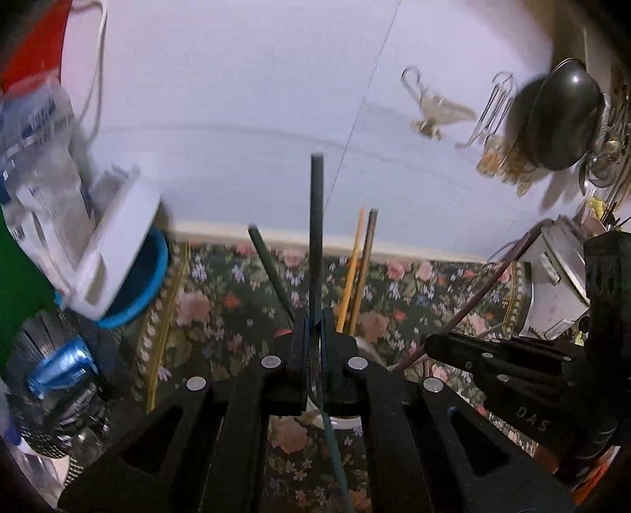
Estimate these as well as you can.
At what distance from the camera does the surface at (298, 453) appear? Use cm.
around 20.5 centimetres
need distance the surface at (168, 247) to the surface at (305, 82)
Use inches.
around 12.0 inches
